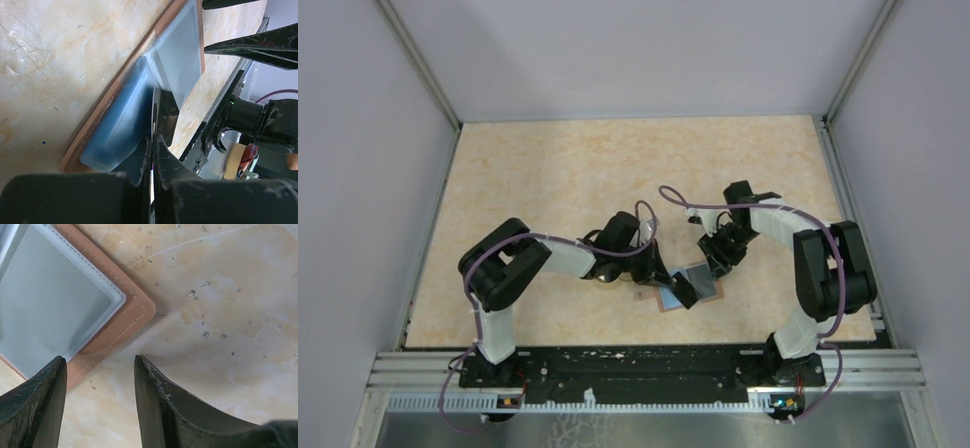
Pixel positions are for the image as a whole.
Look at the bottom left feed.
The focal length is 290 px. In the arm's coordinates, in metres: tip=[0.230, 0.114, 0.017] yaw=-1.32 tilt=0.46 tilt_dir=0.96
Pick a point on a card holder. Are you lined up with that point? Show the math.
Card holder: at (55, 303)
Going straight down, the gripper lands at: (100, 361)
Error right in the picture ≈ -0.021 m
Error up in the picture ≈ 0.030 m
Picture right, in the arm's axes = (cos(yaw), sin(yaw)) = (cos(-1.32), sin(-1.32)) = (0.248, -0.969)
Picture up, in the arm's axes = (-sin(yaw), cos(yaw)) = (0.969, 0.248)
Move = error right · picture right + error up · picture up = -0.021 · (0.248, -0.969) + 0.030 · (0.969, 0.248) = (0.024, 0.028) m
New position = tip + move = (0.230, 0.114) + (0.024, 0.028) = (0.254, 0.142) m
Distance to move = √(0.024² + 0.028²) = 0.037 m
Lined up (within 0.02 m)? 0.037 ≥ 0.02, so no
